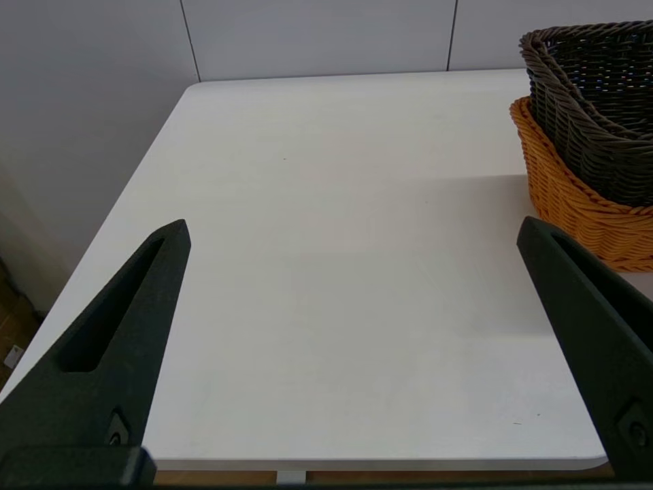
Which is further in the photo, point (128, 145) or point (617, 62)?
point (128, 145)

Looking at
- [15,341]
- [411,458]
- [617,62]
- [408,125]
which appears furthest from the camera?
[15,341]

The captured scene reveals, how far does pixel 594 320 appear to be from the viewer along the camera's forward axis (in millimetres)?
88

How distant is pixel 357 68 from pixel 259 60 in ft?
0.499

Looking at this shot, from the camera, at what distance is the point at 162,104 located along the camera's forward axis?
737 millimetres

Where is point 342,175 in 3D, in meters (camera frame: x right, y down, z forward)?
(0.018, -0.077, 0.491)

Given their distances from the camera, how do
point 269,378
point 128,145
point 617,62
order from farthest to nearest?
1. point 128,145
2. point 617,62
3. point 269,378

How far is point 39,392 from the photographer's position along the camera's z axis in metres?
0.068

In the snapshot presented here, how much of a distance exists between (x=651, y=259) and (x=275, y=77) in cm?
56.1

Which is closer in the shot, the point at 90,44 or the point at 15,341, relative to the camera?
the point at 90,44

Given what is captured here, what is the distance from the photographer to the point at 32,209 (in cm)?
92.8

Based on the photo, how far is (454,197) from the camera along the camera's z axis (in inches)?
18.02

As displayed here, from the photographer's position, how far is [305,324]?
343 millimetres

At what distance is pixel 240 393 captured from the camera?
30.2 cm

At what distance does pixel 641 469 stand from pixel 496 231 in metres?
0.363

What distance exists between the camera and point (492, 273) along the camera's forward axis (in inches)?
14.85

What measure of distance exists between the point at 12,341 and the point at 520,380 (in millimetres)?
1334

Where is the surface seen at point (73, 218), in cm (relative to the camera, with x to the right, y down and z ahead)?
(-54.2, -5.7, 93.6)

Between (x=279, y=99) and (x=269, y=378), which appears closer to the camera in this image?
(x=269, y=378)

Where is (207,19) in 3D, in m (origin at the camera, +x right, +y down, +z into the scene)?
(-0.173, -0.328, 0.640)

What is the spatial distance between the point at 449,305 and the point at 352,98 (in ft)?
1.272

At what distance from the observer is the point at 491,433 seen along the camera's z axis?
0.275 meters

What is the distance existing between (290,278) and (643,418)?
1.042 ft
